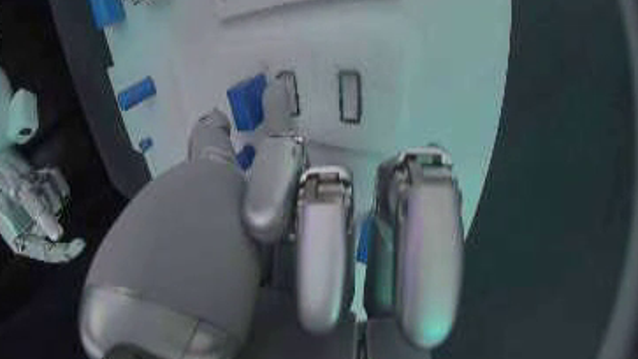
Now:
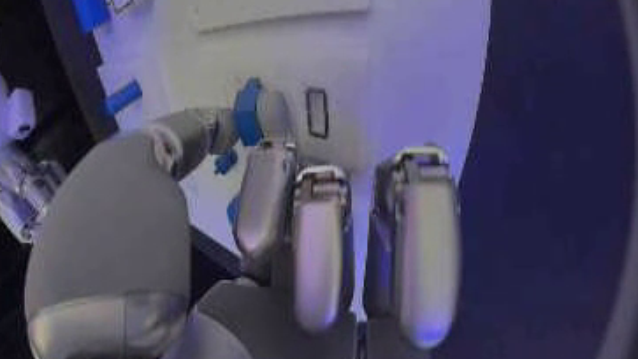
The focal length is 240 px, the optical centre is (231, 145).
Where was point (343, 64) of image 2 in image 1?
[375, 45]
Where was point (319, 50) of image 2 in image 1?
[351, 32]
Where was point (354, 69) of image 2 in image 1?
[386, 50]
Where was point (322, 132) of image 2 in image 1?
[354, 117]
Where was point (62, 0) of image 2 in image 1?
[74, 1]
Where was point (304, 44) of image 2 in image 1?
[336, 27]
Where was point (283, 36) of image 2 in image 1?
[314, 19]
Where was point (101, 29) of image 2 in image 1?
[114, 27]
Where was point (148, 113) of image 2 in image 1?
[161, 112]
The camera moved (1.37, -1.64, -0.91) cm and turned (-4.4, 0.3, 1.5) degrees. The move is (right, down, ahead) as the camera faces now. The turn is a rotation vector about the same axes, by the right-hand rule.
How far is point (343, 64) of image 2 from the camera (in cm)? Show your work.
Same point in image 1: (375, 45)
Lens distortion: too large to triangulate
Depth by eye ≈ 10.5 cm
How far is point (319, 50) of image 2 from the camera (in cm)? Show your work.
Same point in image 1: (351, 32)
Lens distortion: too large to triangulate
Depth by eye ≈ 11.0 cm
